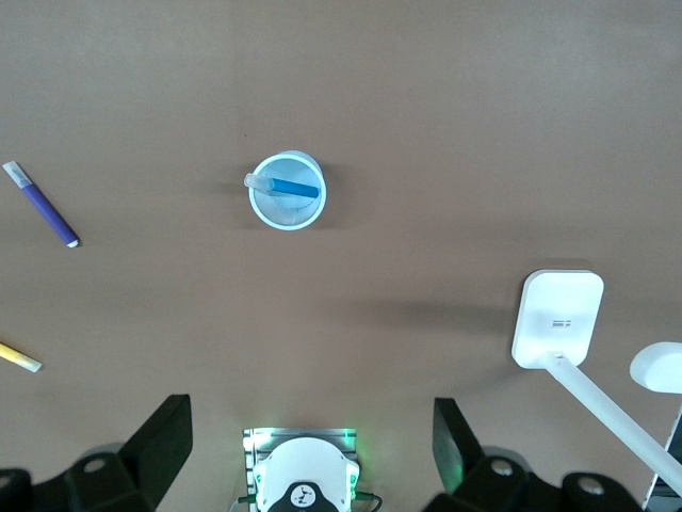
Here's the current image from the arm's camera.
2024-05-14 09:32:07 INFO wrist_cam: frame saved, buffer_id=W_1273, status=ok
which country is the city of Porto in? Porto is in Portugal.
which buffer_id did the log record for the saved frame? The log recorded buffer_id W_1273.
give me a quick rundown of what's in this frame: A brownish-grey tabletop seen from above, with a cup holding a marker, two more markers at the left, a white desk lamp at the right, and black robot parts along the bottom edge.
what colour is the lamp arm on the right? white
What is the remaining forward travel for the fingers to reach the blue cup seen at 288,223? Around 0.362 m.
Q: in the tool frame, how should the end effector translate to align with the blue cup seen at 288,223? Left by 0.055 m, up by 0.061 m.
